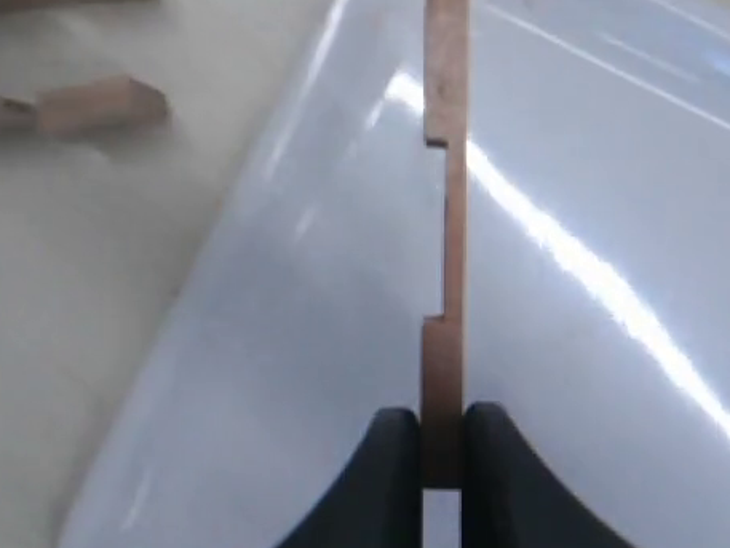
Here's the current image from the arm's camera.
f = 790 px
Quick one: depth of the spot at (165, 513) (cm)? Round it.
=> ~19 centimeters
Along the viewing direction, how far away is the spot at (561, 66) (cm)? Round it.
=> ~18 centimeters
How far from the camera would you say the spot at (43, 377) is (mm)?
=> ~189 millimeters
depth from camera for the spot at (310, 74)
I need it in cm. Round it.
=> ~18 centimeters
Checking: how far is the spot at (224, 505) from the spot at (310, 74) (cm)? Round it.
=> ~10 centimeters
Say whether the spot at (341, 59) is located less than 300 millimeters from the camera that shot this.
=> yes
